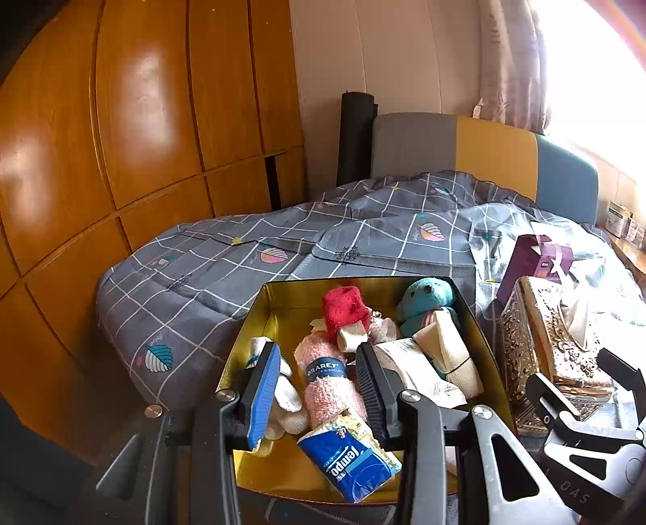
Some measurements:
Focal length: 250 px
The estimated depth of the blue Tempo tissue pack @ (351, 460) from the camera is 15.4 cm.
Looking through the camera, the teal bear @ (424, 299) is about 28.6 cm away.
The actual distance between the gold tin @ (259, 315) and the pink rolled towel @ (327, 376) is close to 14.9 cm.
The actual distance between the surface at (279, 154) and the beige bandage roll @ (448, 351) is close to 126.3 cm.
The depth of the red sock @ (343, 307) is 28.8 cm.
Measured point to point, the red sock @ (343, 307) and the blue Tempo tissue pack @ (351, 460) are 17.2 cm apart.
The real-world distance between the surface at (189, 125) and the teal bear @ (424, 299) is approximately 95.5 cm.
